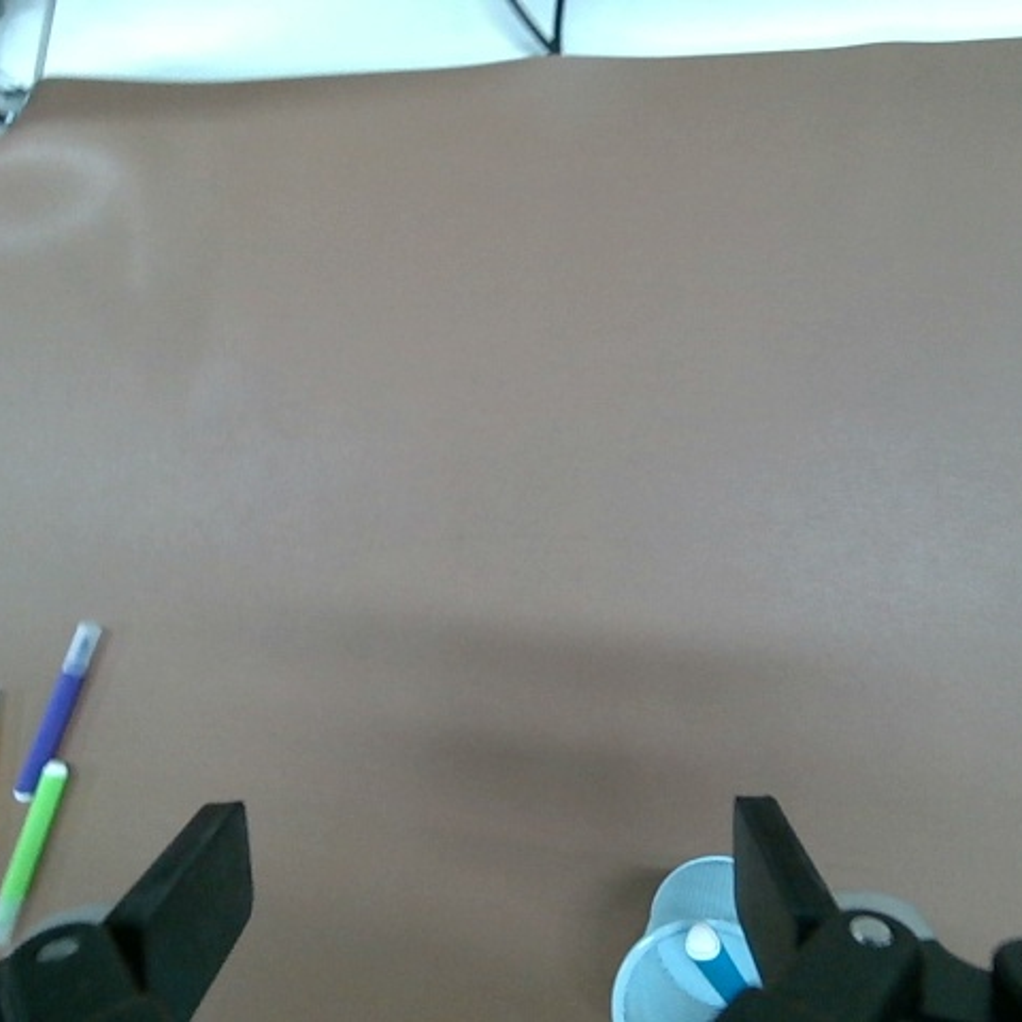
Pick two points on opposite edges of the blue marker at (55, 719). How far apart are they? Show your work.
True span ≈ 13.3 cm
Endpoints: (23, 802), (93, 623)
Apparent span = √((93 − 23)² + (802 − 623)²) = 192 px
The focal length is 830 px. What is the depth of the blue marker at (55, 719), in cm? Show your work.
Distance = focal length × true span / apparent span = 830 × 13.3 / 192 = 57.5 cm
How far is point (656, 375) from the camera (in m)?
0.50
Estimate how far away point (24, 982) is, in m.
0.10
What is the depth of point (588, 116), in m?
0.52
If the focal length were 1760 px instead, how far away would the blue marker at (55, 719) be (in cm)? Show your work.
Distance = focal length × true span / apparent span = 1760 × 13.3 / 192 = 121.9 cm
